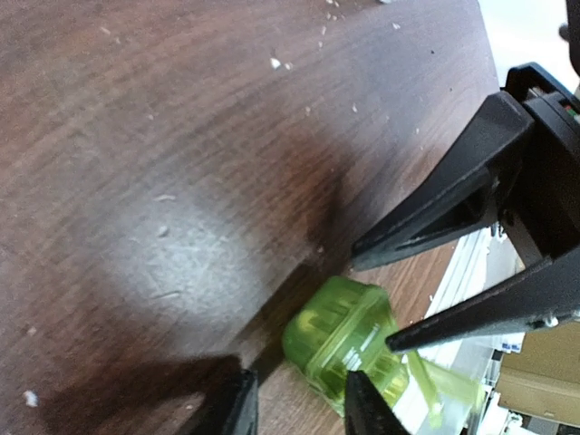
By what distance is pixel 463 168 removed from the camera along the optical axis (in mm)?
88

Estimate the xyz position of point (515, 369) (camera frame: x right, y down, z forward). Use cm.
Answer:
(185.2, 121.4, 195.6)

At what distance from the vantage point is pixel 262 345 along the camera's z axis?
0.324ft

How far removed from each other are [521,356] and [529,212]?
9.173 ft

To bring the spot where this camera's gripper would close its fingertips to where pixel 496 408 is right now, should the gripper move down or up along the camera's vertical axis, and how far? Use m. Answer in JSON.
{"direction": "down", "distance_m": 0.484}

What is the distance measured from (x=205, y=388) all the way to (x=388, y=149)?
13.0cm

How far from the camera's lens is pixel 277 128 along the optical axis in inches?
3.74

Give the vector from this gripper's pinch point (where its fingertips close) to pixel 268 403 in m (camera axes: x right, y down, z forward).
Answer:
(-0.012, 0.015, 0.010)

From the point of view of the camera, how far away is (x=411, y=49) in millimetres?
159

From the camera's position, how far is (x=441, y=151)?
19.7 cm

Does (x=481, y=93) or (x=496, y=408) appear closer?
(x=481, y=93)

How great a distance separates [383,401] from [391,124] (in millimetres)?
125

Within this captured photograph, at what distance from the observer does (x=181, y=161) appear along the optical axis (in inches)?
2.93

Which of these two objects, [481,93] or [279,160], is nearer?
[279,160]

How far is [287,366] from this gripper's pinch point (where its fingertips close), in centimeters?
1.6

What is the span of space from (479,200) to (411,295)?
3.41 inches

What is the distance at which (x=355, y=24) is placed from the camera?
11.9 cm

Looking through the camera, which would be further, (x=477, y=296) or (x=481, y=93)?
(x=481, y=93)

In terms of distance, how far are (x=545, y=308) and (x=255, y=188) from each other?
3.59 inches

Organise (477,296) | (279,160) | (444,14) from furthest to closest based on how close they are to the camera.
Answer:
(444,14) > (279,160) > (477,296)

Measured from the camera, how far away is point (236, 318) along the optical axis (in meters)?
0.091

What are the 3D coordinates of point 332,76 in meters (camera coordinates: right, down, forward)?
(0.014, -0.060, 0.111)

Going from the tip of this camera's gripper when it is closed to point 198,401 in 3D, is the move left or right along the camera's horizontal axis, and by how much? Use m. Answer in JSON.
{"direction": "left", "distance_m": 0.033}

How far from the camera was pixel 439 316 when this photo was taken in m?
0.079

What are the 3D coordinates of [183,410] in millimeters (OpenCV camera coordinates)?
(-36, 57, 79)

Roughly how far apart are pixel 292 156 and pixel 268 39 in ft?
0.135

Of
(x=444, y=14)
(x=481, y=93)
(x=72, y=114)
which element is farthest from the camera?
(x=481, y=93)
